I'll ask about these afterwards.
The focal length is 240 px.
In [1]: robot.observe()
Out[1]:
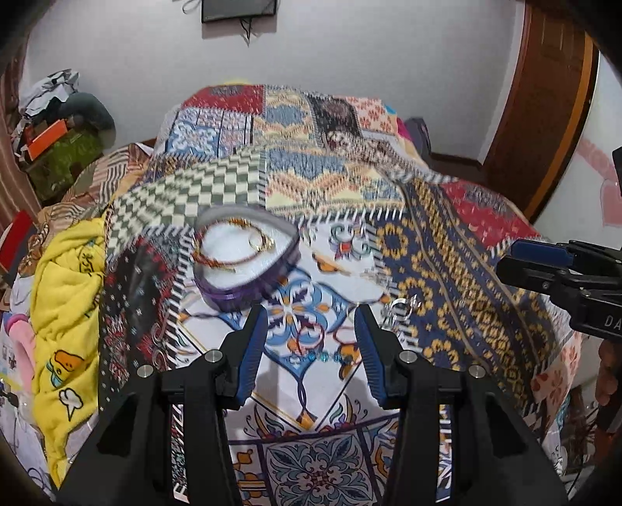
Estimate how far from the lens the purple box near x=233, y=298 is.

Roughly 0.177 meters.

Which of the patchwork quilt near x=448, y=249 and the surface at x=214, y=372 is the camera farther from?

Farther: the patchwork quilt near x=448, y=249

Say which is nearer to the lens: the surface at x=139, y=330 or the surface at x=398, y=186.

The surface at x=139, y=330 sits closer.

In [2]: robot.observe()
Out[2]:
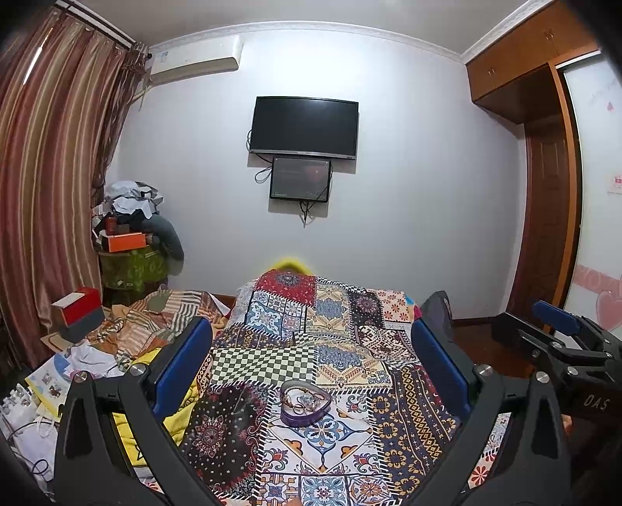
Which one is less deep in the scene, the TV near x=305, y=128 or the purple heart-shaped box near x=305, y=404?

The purple heart-shaped box, it seems.

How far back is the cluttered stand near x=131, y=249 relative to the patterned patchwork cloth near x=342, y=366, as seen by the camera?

It's 0.752 meters farther away.

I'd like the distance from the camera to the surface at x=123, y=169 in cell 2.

1.559 meters, roughly.

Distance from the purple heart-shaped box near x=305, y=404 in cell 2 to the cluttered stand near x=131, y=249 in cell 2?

They're about 1.497 meters apart.

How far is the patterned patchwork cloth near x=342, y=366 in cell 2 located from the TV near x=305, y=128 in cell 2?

Estimated: 1.465 meters.

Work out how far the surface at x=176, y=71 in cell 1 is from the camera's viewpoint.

The camera is 0.919 meters from the surface at x=176, y=71 in cell 1.

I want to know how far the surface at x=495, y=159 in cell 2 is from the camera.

Roughly 1.544 meters.

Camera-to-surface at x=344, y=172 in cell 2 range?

Somewhere near 1.601 meters.

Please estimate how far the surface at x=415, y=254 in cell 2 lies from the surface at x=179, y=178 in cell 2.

Estimated: 1.918 meters.

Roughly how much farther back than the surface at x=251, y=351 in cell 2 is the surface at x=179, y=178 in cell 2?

The surface at x=179, y=178 in cell 2 is 1.051 meters farther back.

